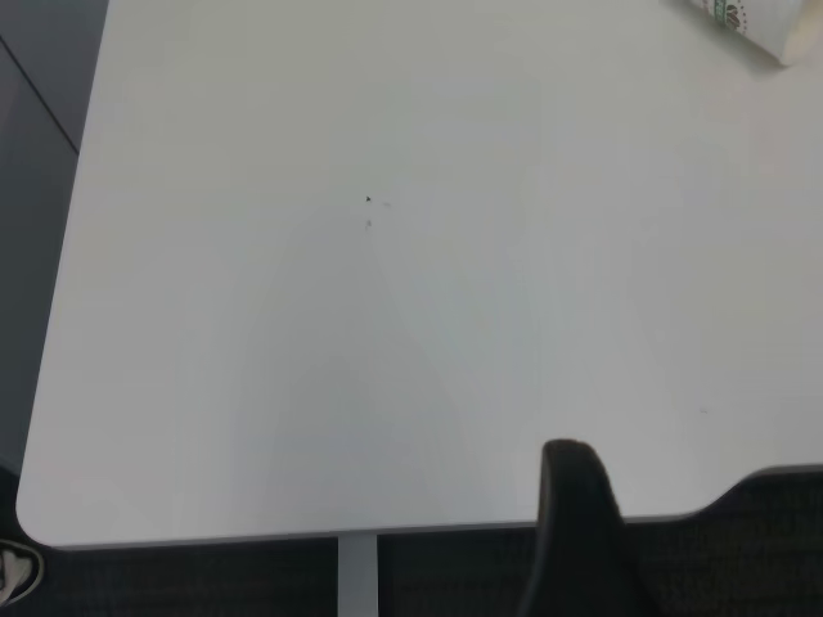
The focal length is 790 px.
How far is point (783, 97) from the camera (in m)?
0.61
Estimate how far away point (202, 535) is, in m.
0.49
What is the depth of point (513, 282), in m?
0.55
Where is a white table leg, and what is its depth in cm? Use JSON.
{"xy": [355, 549], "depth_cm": 131.4}
